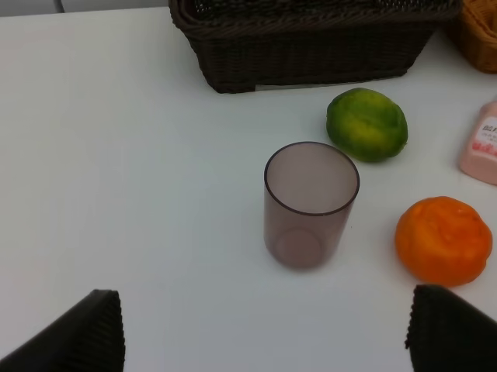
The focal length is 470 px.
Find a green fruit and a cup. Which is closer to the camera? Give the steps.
Green fruit: pixel (367, 124), depth ~ 43.2 cm
Cup: pixel (308, 205), depth ~ 36.2 cm
Comparison: 36.2 < 43.2
Closer to the camera: cup
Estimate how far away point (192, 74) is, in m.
0.538
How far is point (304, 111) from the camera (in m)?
0.507
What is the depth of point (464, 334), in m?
0.095
